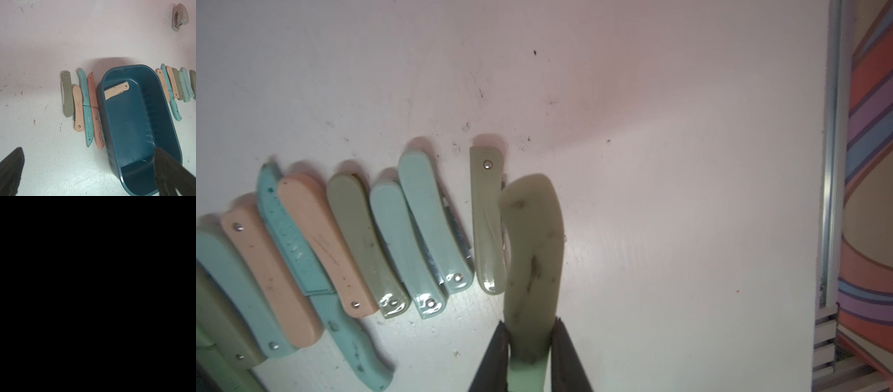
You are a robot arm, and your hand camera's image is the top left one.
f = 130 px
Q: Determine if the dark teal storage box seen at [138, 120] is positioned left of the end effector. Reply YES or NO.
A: NO.
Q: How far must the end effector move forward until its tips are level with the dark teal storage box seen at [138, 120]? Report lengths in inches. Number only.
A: 7.9
